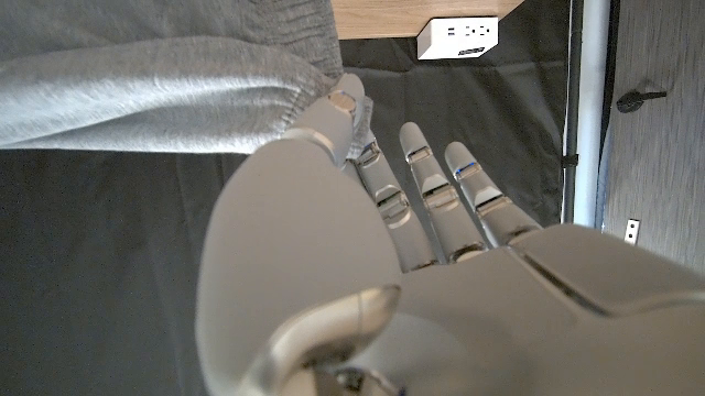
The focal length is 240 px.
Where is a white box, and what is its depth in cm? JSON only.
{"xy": [457, 36], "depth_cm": 46.5}
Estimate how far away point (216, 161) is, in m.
0.503
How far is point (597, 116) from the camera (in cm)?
122.2
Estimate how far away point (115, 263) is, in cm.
51.0
